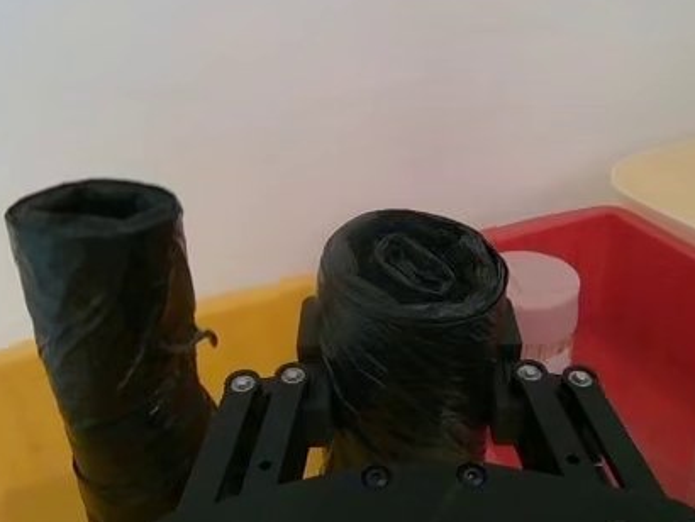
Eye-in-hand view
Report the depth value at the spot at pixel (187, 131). ~0.360 meters
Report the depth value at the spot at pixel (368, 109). ~0.398 meters
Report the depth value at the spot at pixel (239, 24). ~0.349 meters
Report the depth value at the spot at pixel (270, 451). ~0.139 meters
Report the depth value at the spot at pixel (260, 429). ~0.150 meters
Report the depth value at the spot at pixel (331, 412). ~0.159 meters
